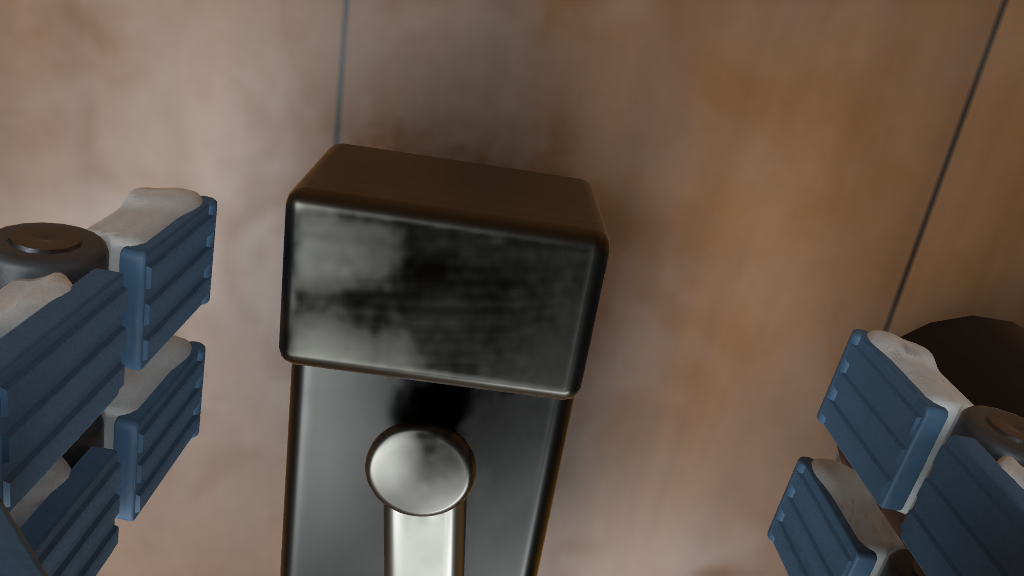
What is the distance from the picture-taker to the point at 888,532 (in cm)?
14.1

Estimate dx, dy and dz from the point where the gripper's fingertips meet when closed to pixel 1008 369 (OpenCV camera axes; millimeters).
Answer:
(109, -1, 33)

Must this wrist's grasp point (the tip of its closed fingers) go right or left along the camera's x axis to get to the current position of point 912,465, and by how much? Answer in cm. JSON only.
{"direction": "right", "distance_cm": 6.1}

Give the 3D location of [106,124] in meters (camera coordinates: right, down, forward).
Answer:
(-0.092, -0.037, 0.187)

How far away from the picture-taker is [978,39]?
0.180 meters

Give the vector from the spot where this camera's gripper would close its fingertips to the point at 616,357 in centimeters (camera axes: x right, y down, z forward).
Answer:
(2.6, -0.1, 6.1)

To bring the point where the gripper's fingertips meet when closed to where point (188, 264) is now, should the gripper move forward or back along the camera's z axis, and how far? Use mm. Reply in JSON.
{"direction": "back", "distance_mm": 18}

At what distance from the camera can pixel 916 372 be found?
132 mm

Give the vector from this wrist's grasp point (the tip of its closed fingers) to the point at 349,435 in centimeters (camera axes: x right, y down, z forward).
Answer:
(-3.5, 1.3, 2.4)

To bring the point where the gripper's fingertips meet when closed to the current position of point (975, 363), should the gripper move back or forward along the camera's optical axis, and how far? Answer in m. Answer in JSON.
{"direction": "forward", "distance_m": 0.037}

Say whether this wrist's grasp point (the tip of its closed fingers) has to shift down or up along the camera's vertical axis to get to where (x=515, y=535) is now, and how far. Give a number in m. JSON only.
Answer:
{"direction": "down", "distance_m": 0.037}

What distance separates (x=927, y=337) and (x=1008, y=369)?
0.023m

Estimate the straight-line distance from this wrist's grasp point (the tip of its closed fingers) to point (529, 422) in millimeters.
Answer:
25

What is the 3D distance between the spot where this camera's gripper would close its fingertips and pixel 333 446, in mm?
49

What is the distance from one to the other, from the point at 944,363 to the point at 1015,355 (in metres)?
0.014

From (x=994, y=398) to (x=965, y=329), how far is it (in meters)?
0.030

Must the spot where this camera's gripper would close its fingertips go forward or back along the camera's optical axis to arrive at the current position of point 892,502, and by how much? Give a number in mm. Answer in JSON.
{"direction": "back", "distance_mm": 19}

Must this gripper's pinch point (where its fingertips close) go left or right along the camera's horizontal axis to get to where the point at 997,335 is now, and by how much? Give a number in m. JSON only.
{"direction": "right", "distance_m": 0.114}

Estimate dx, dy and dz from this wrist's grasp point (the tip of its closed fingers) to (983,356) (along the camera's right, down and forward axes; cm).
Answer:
(10.7, -0.3, 3.9)

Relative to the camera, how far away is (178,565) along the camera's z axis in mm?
235
